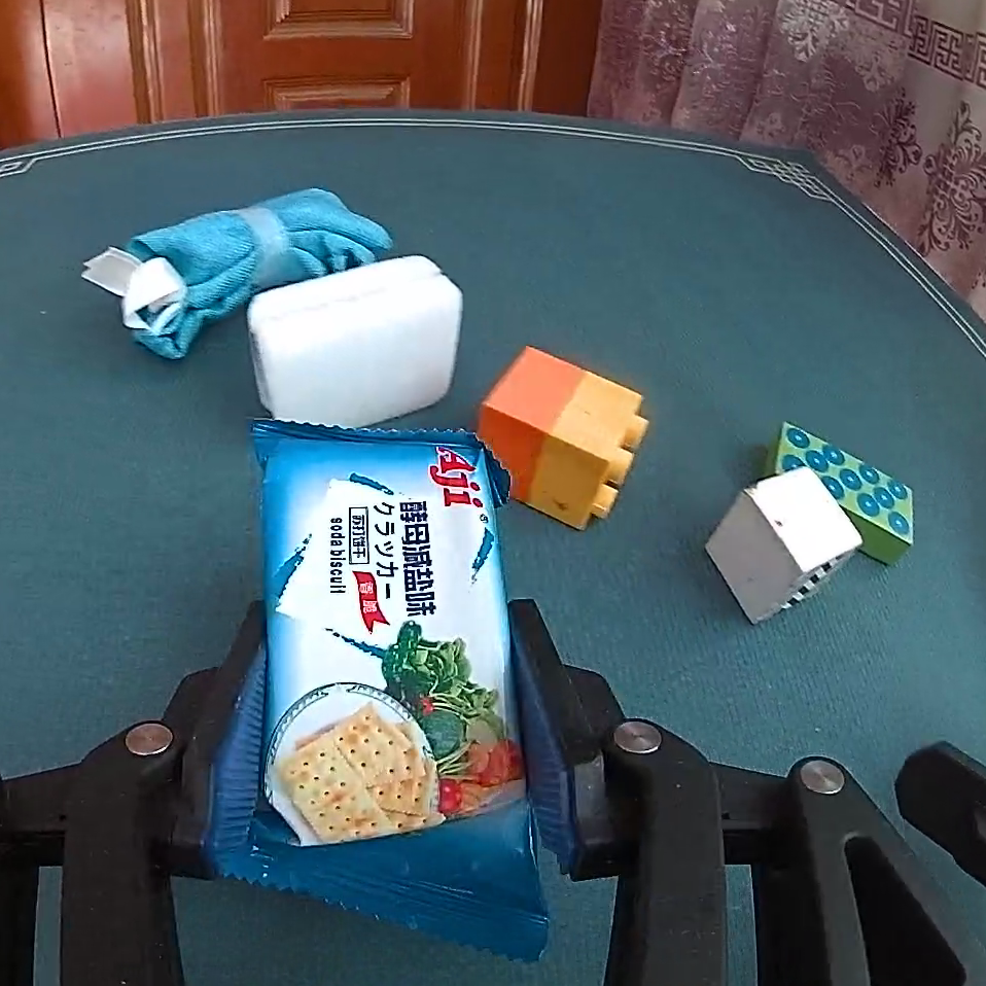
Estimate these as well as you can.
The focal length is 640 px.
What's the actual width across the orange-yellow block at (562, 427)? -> Around 1.7 in.
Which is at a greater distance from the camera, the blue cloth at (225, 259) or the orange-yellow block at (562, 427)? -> The blue cloth.
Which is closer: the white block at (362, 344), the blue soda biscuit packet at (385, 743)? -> The blue soda biscuit packet.
